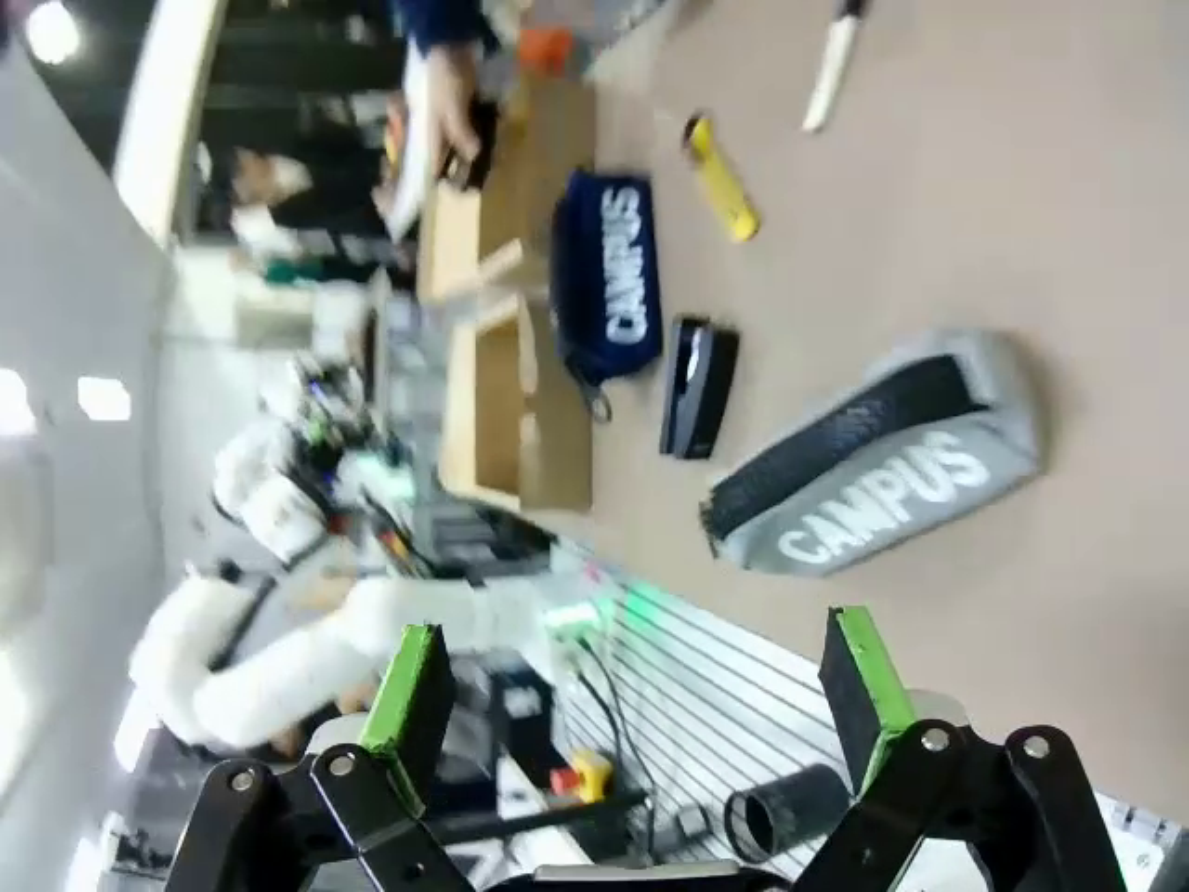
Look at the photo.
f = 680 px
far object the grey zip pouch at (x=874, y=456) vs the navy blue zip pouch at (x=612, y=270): navy blue zip pouch
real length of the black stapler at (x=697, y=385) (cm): 11
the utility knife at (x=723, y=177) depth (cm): 51
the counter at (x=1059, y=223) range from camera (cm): 28
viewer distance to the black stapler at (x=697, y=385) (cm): 52
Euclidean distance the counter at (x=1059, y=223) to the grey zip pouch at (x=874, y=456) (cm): 16
